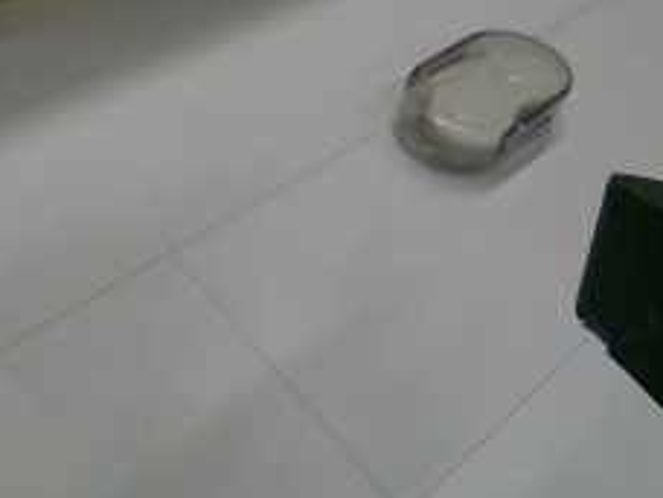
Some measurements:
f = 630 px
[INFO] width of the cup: 0.042 m.
